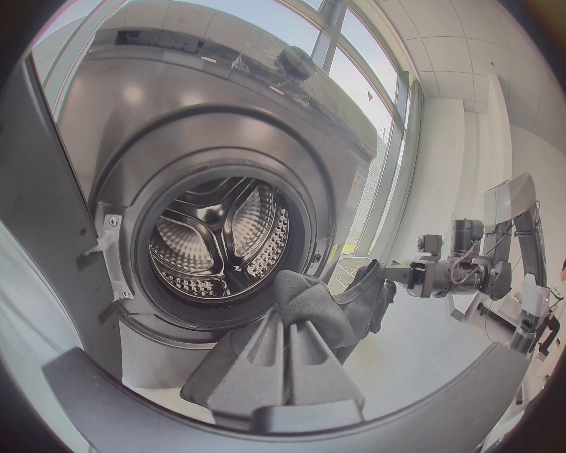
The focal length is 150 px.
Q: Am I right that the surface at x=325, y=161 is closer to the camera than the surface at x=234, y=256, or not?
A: Yes.
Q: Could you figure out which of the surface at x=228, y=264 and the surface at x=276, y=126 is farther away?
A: The surface at x=228, y=264.
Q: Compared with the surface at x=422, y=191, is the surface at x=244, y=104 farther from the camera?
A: No.
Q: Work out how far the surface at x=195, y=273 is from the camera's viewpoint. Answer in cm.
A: 51.7 cm.
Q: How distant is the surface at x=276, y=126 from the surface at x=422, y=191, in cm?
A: 248.4 cm.
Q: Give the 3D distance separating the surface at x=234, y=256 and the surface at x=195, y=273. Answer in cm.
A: 16.7 cm.
